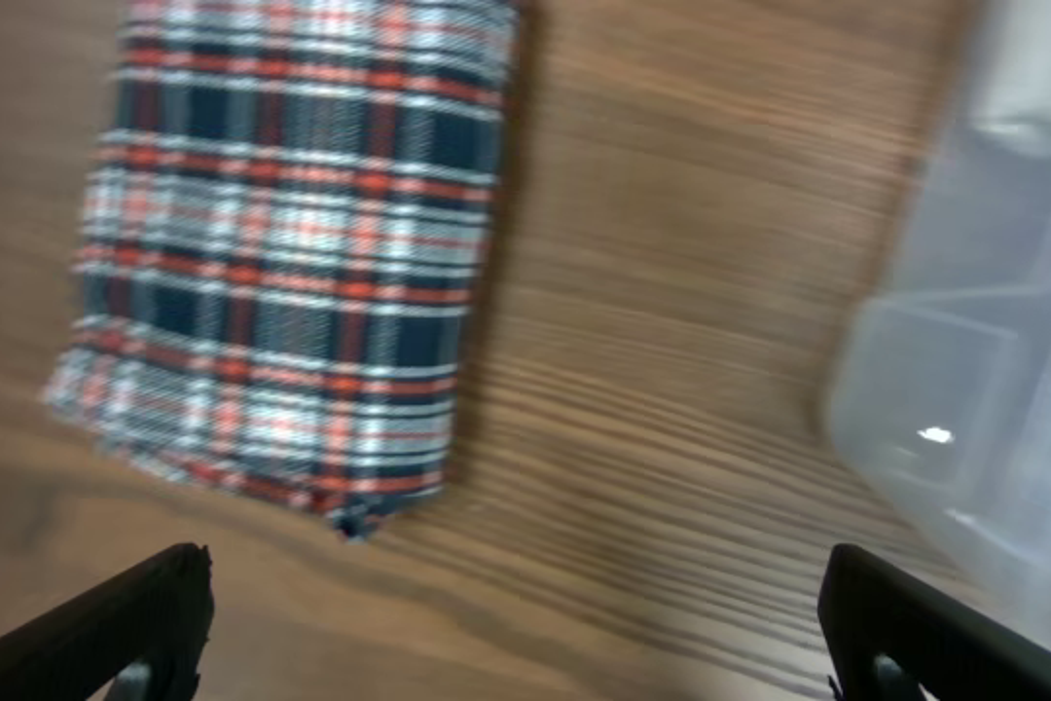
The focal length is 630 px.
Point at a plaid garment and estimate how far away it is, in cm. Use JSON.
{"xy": [296, 256], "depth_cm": 22.4}
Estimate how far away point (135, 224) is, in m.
0.234
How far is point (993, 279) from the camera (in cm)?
27.2
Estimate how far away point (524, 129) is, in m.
0.266
